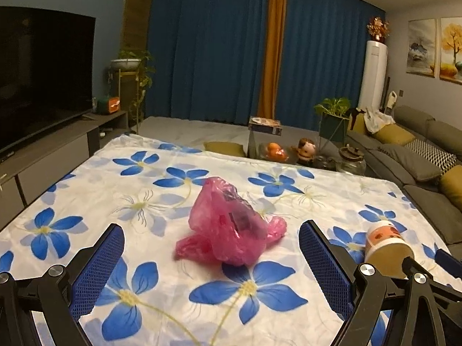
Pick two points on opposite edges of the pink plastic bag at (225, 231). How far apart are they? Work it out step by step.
Actual size: about 9.3 cm
Opposite edges: (189, 213), (263, 251)
Apparent size = sqrt((263 - 189)^2 + (251 - 213)^2) = 83 px
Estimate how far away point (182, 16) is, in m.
2.65
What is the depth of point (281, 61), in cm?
277.8
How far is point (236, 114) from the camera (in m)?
3.19
